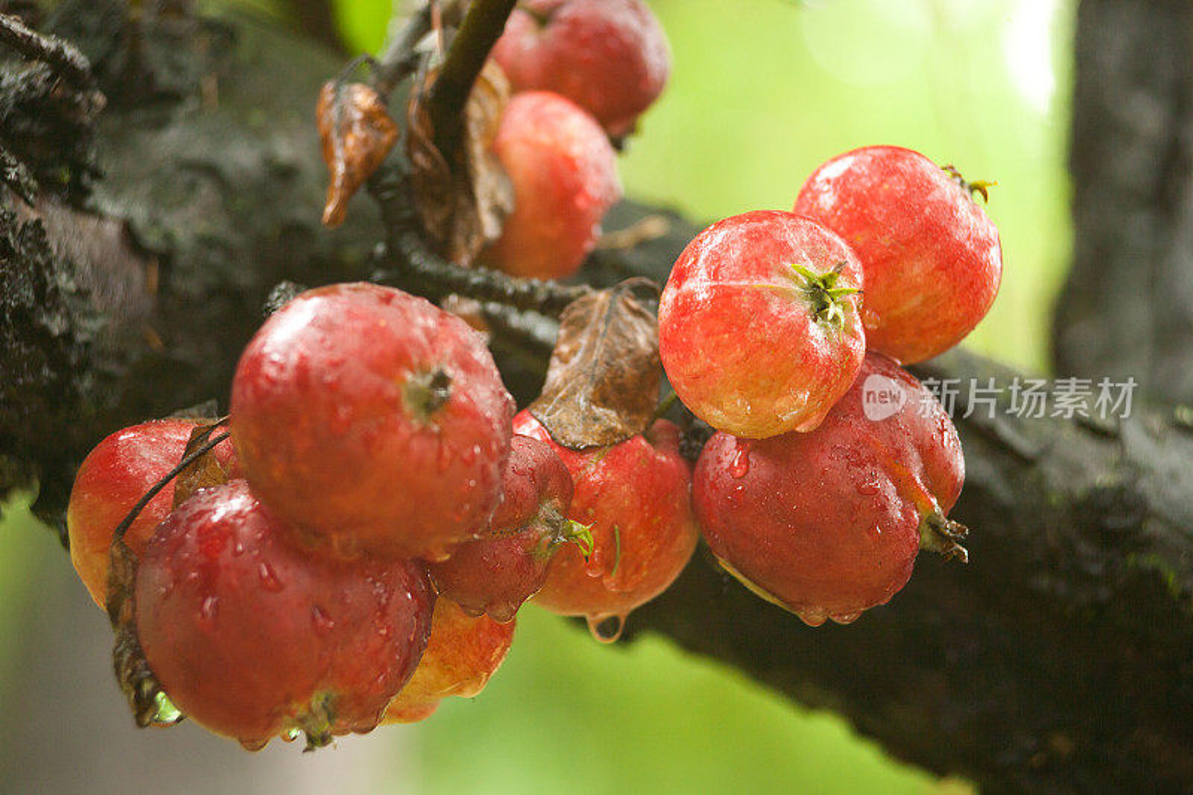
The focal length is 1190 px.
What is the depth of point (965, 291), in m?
0.175
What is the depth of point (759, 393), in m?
0.158
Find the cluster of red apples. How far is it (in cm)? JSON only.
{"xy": [829, 375], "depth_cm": 15.9}
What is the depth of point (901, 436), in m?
0.169
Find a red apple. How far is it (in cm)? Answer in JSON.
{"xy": [275, 624], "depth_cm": 14.5}
